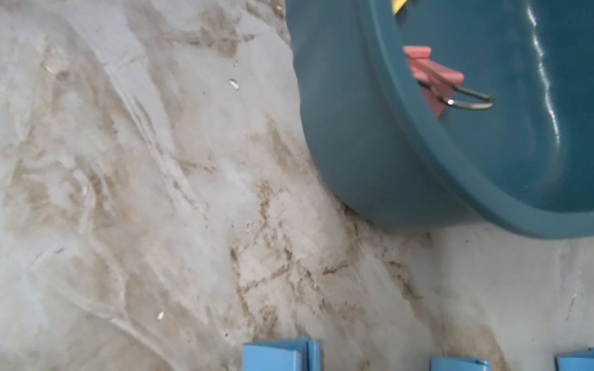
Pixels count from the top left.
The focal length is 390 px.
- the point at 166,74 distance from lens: 131 millimetres
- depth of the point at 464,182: 82 millimetres
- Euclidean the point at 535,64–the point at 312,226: 150 millimetres
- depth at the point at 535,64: 206 millimetres
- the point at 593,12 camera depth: 190 millimetres
